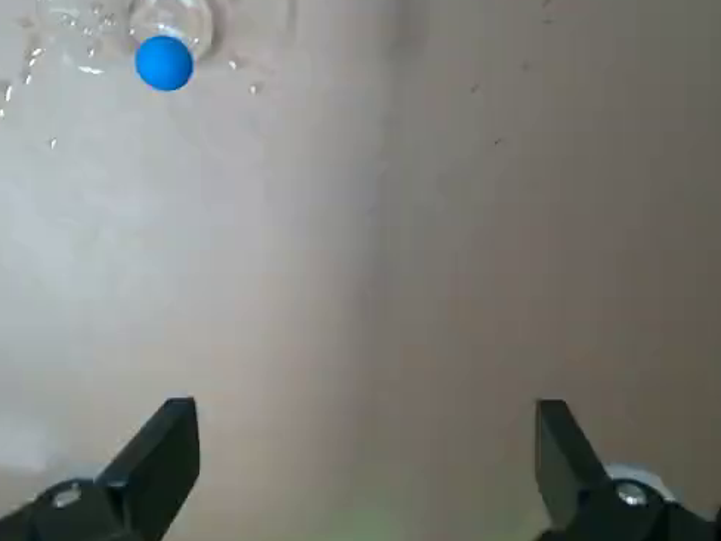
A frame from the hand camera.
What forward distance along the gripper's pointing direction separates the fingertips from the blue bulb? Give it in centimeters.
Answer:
The approach-axis offset between the TCP and the blue bulb is 20.5 centimetres.
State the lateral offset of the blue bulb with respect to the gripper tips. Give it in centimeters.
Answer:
Centering the tool tip on the blue bulb calls for a sideways translation of 13.8 centimetres to the left.
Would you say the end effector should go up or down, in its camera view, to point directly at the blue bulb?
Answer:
In my own camera frame, to point at the blue bulb I have to go up.
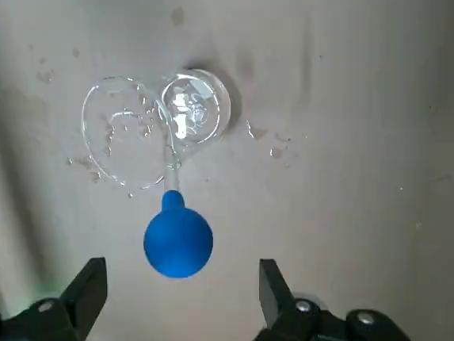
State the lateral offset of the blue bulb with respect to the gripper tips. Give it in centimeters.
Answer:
Centering the tool tip on the blue bulb calls for a sideways translation of 0.2 centimetres to the left.
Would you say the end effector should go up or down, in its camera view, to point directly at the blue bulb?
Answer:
In my own camera frame, to point at the blue bulb I have to go up.
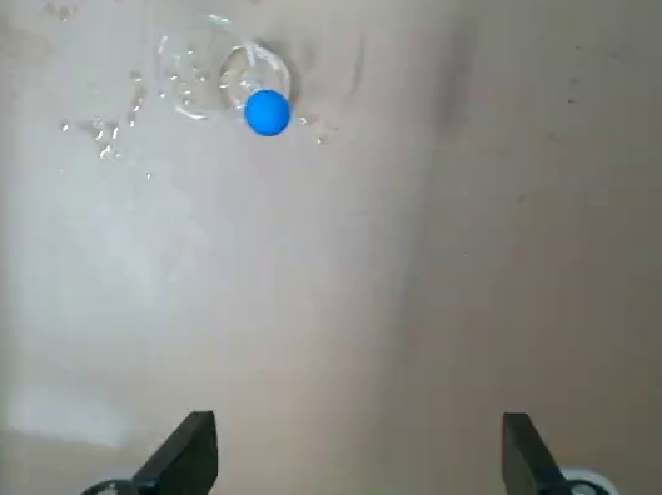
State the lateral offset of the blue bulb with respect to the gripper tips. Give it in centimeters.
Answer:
Centering the tool tip on the blue bulb calls for a sideways translation of 8.2 centimetres to the left.
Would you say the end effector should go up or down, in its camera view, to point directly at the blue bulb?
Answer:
In my own camera frame, to point at the blue bulb I have to go up.
